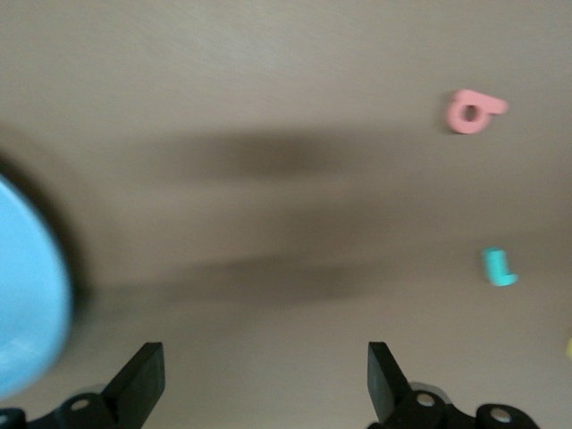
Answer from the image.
To face the blue plate located at 34,281 head-on, the arm should shift in its camera frame up.
Measured from the camera, the blue plate located at 34,281 is 22.7cm away.
The left-right offset of the blue plate located at 34,281 with respect to the end effector is 15.8cm to the left.
